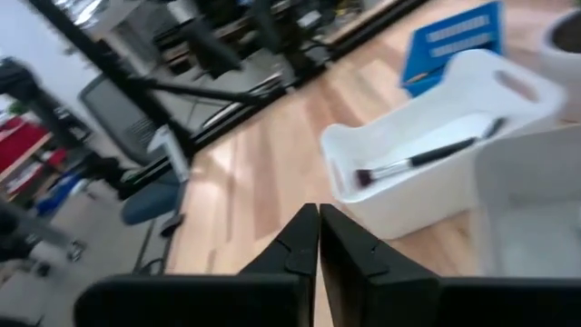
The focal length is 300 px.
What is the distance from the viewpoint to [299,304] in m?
0.04

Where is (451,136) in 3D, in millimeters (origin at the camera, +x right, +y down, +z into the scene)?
(193, -34, 351)

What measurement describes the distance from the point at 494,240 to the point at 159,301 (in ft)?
0.85

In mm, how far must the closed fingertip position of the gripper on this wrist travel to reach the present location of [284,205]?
335

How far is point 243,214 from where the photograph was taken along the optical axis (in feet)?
1.58

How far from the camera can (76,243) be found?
3204 mm

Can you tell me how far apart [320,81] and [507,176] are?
0.49 meters

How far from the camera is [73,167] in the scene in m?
0.75

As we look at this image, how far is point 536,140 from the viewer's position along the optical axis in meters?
0.21

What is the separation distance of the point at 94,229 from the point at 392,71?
3.87m

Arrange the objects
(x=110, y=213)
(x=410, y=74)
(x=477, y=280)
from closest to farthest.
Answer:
1. (x=477, y=280)
2. (x=410, y=74)
3. (x=110, y=213)

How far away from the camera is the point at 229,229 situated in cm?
47.5

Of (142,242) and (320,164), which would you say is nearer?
(320,164)

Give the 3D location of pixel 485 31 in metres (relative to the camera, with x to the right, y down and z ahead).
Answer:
(0.279, -0.192, 0.418)

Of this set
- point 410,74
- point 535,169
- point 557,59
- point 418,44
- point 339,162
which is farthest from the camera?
point 418,44

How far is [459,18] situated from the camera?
1.396ft

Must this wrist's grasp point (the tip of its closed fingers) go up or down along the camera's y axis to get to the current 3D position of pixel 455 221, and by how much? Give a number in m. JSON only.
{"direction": "down", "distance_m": 0.036}

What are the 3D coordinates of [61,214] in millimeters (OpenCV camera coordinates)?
(-2876, 619, 3655)

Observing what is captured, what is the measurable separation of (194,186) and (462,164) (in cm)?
54.6

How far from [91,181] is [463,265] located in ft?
2.94

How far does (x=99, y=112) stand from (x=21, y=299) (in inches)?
115.86

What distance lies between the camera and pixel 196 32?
1.069 ft

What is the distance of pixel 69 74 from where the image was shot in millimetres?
3231

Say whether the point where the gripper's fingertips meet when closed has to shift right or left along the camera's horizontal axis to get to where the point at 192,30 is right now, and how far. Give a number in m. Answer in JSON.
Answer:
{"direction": "left", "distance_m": 0.119}

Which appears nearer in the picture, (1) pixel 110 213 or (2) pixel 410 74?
(2) pixel 410 74

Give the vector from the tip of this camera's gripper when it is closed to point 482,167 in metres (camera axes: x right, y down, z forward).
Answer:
(0.139, -0.017, 0.119)

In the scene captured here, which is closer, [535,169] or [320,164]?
[535,169]
